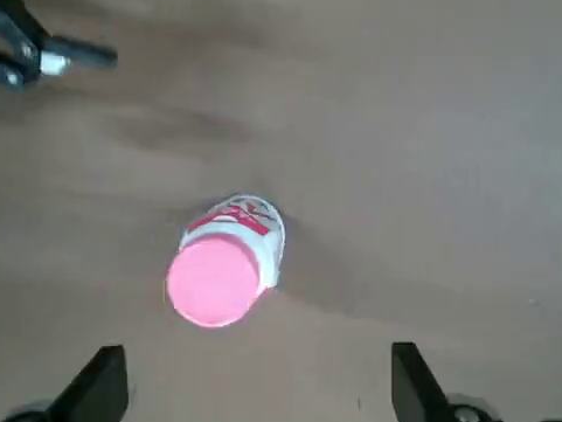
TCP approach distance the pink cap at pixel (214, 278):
3.4 cm.
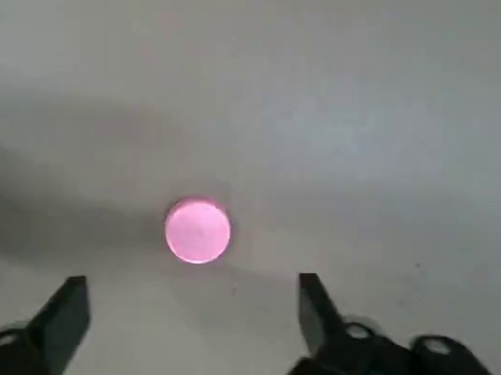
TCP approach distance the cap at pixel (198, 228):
7.4 cm.
